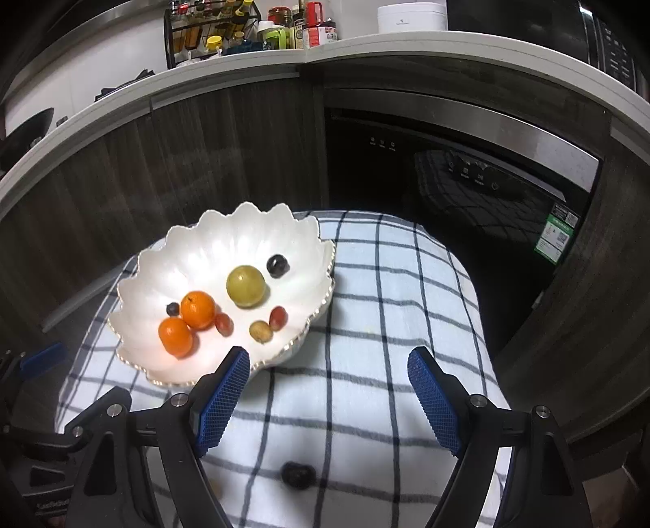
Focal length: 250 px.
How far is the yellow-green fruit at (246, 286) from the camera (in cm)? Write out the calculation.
Actual size ≈ 4.8 cm
Opposite edges: (232, 270), (260, 301)
Size in pixels = sqrt((260 - 232)^2 + (301 - 270)^2) = 42 px
Depth = focal length * actual size / size in pixels = 250 * 4.8 / 42 = 28.6 cm
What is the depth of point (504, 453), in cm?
14.2
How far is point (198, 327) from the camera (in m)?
0.260
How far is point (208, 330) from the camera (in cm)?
26.9
